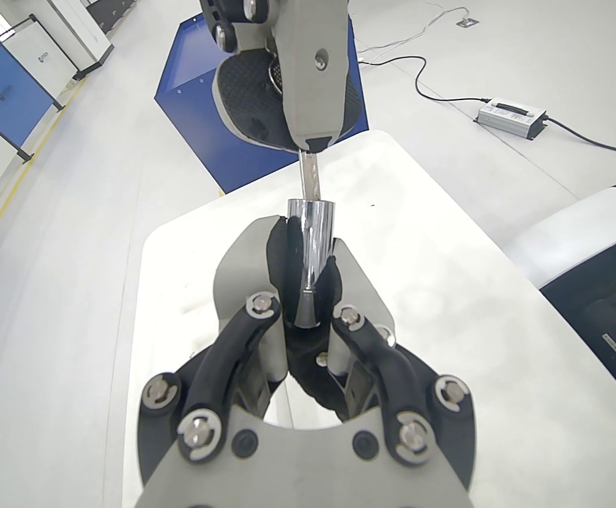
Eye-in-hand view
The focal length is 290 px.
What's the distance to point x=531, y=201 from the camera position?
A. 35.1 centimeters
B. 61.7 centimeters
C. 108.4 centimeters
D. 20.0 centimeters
C
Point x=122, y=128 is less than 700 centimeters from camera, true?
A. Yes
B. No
A
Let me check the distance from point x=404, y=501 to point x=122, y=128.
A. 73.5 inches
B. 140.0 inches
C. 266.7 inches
B
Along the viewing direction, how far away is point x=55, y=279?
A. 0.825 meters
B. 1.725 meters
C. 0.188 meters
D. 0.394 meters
B
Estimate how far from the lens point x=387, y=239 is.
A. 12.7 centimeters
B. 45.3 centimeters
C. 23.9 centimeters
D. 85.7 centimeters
B
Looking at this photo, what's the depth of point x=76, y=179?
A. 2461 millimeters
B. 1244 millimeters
A
